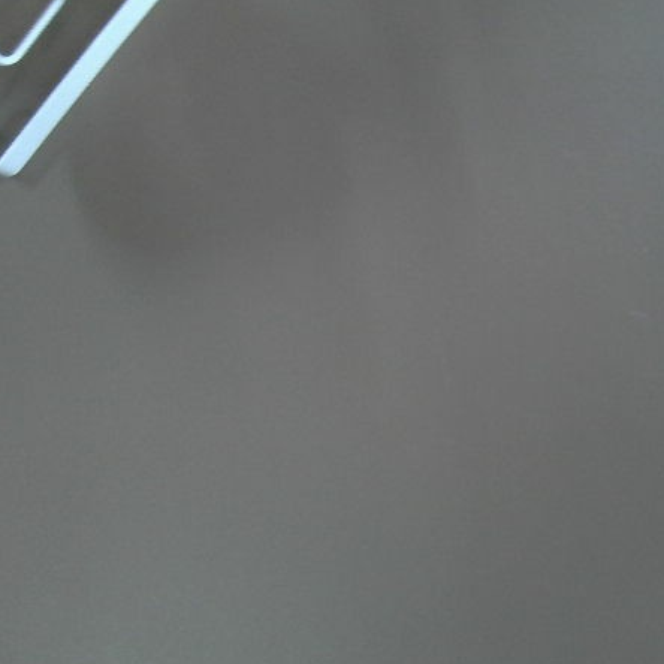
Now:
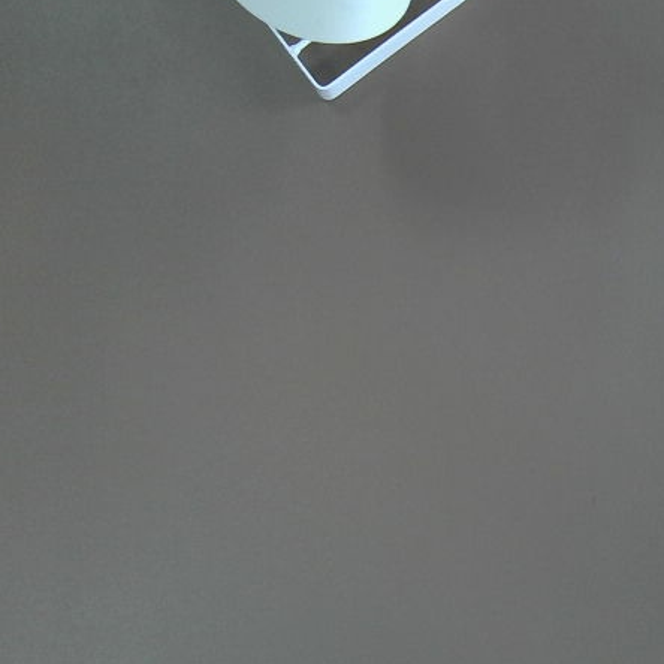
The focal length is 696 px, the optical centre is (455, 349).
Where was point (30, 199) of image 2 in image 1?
out of view
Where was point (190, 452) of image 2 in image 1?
out of view
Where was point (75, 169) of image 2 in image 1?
out of view
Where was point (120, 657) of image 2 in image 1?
out of view
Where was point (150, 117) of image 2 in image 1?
out of view
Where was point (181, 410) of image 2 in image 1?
out of view
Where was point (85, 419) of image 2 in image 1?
out of view
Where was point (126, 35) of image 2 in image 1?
out of view
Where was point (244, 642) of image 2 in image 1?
out of view
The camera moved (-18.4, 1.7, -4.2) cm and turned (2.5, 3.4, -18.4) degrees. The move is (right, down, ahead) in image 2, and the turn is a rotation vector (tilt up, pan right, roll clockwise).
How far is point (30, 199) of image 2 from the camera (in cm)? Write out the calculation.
In image 1: out of view, so can't triangulate
Depth by eye ≈ 31.3 cm
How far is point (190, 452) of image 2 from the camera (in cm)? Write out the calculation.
In image 1: out of view, so can't triangulate
Depth by eye ≈ 31.3 cm
